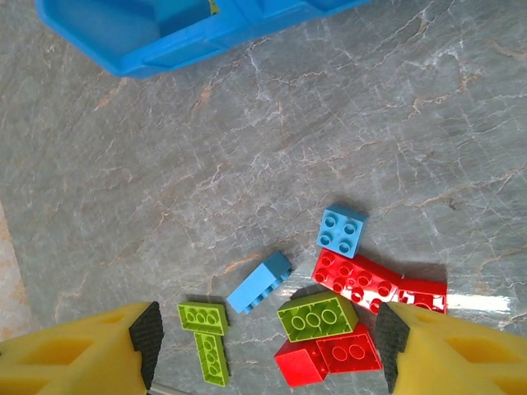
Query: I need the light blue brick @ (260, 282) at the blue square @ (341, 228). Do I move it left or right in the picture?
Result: right
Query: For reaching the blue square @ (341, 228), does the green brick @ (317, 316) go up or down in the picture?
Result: up
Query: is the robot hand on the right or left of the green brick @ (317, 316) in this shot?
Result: left
